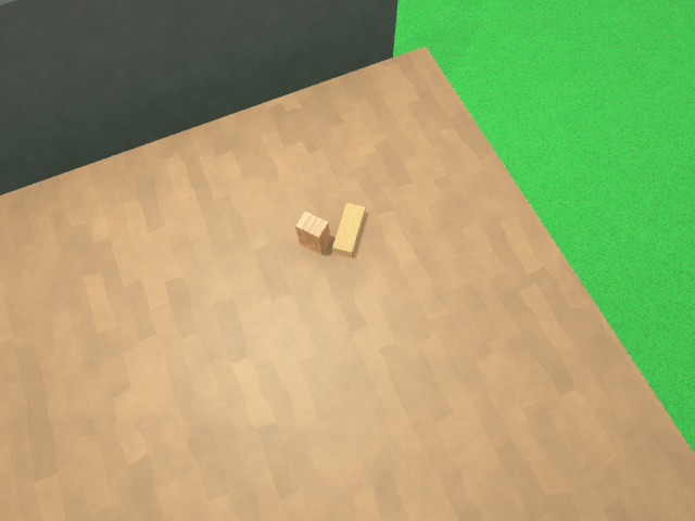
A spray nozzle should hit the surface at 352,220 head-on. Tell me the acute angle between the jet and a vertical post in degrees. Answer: approximately 0 degrees
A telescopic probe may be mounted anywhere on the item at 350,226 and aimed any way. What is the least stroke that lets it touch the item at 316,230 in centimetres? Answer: approximately 1.1 centimeters
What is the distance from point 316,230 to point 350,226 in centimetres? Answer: approximately 8.4 centimeters
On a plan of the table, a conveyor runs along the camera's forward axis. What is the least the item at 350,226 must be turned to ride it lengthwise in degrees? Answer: approximately 18 degrees
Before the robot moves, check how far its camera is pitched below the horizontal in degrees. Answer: approximately 68 degrees
